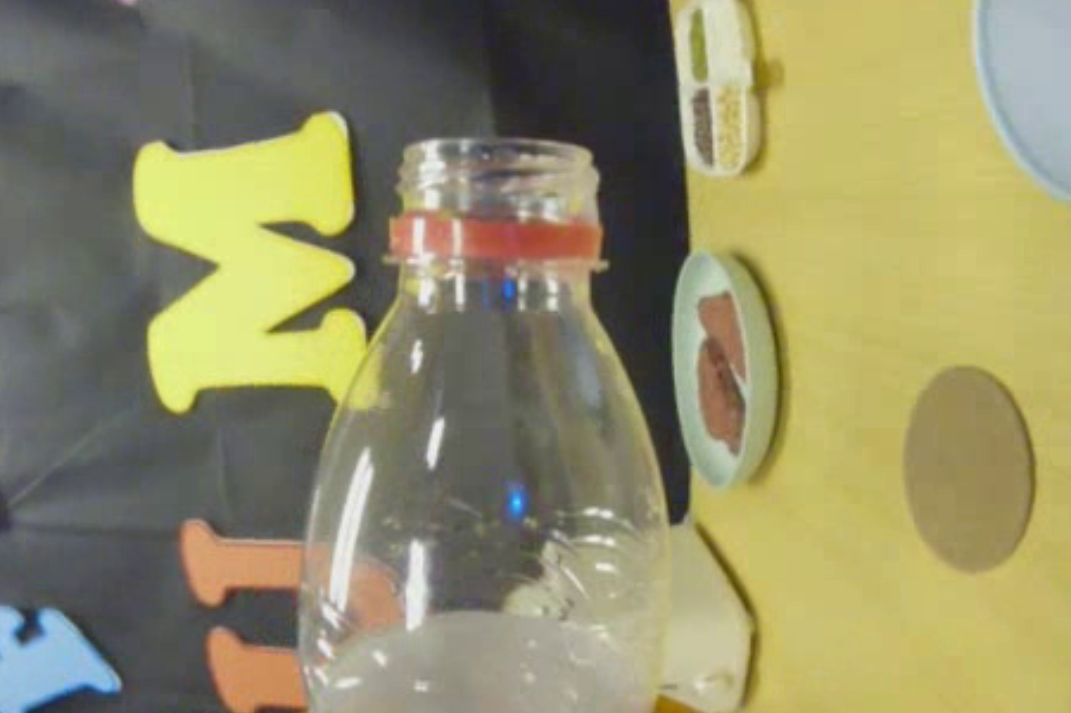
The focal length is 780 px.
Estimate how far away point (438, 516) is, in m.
0.10
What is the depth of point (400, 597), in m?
0.10
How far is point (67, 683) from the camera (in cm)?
108.1
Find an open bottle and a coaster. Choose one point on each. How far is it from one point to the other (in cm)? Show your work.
Open bottle: pixel (485, 585), depth: about 10.0 cm
Coaster: pixel (970, 469), depth: about 32.4 cm
Offset across the image: about 24.5 cm
Depth offset = 32.4 - 10.0 = 22.4 cm
Total distance = sqrt(offset across the image^2 + depth offset^2) = sqrt(24.5^2 + 22.4^2) = 33.2 cm
